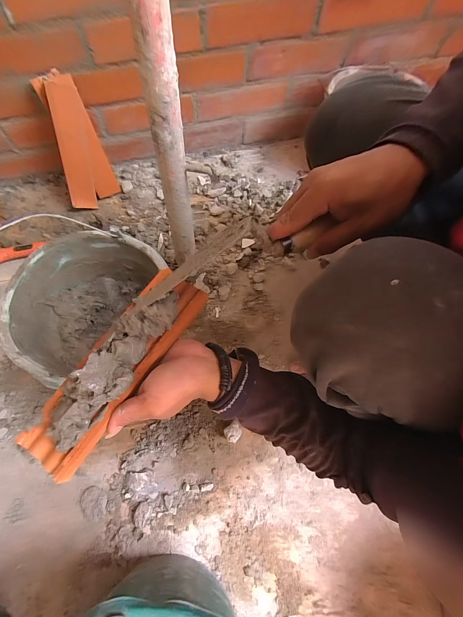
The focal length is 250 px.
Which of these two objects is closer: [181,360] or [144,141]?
[181,360]

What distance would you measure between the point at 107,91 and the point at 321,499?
0.975 meters

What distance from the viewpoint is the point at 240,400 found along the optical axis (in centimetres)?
24.5

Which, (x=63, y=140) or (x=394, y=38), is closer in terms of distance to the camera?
(x=63, y=140)

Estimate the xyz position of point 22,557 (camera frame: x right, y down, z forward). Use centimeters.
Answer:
(-36.2, 43.4, 34.6)

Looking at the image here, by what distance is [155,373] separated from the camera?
225mm

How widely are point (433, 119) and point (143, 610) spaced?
0.493m

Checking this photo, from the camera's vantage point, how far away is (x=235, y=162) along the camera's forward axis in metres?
0.787

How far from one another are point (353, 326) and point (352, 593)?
0.497 m

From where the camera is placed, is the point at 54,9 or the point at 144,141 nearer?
the point at 54,9

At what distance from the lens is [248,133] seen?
805 millimetres

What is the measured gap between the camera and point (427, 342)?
0.168 metres

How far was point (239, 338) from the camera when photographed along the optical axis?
0.555 m

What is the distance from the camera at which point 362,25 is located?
66.7 cm

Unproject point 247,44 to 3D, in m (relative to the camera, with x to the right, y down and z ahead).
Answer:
(0.024, -0.555, 0.641)

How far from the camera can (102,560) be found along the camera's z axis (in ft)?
1.161

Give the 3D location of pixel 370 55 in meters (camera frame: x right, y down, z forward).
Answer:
(0.318, -0.578, 0.725)

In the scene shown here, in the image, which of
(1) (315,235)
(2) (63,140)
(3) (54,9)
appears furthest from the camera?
(2) (63,140)

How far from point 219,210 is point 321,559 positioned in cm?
76.1

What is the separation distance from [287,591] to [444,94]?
0.648 metres

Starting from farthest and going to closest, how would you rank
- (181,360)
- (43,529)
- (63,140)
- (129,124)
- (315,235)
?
(129,124) > (63,140) > (43,529) > (315,235) > (181,360)

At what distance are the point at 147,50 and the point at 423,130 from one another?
27.2 cm

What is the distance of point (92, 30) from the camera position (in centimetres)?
54.7
